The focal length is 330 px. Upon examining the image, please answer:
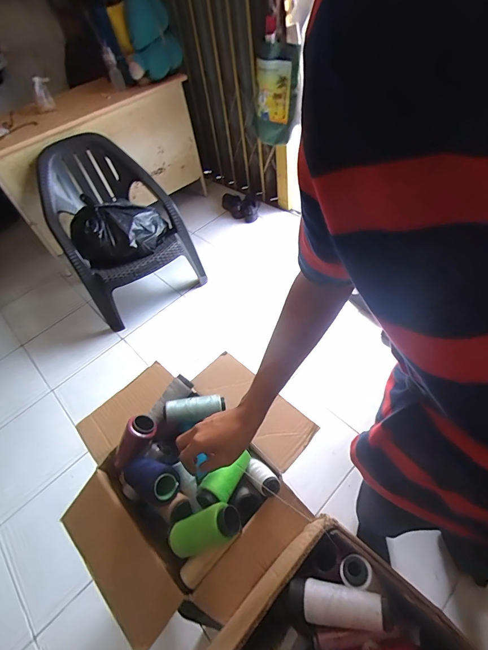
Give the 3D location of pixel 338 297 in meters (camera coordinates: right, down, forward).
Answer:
(0.120, -0.036, 0.417)

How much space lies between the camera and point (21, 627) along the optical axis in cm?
100.9

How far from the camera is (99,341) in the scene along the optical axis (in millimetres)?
1609

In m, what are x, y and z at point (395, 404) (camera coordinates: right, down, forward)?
(0.189, 0.100, 0.406)

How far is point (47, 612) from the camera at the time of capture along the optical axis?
1.02 metres

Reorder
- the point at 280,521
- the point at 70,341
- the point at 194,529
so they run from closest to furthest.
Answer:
1. the point at 194,529
2. the point at 280,521
3. the point at 70,341

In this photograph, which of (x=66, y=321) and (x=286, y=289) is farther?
(x=286, y=289)

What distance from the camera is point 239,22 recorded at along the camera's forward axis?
164.1 centimetres

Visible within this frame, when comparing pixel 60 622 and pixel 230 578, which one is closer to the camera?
pixel 230 578

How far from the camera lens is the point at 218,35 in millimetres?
1727

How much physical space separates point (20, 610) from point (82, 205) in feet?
5.04

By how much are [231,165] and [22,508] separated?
88.83 inches

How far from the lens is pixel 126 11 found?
4.891 ft

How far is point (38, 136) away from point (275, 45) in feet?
3.65

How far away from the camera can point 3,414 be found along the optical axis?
1.43 metres

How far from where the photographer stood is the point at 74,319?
5.745 ft

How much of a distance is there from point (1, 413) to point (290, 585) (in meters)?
1.51

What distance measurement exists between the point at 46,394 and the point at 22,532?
0.54 metres

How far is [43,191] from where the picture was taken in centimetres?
149.6

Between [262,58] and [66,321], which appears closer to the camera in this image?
[262,58]

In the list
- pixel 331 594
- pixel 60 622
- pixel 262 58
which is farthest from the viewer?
pixel 262 58

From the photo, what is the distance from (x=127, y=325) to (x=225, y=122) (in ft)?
4.77

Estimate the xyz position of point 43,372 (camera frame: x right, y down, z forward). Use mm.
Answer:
(-916, 218, 1490)
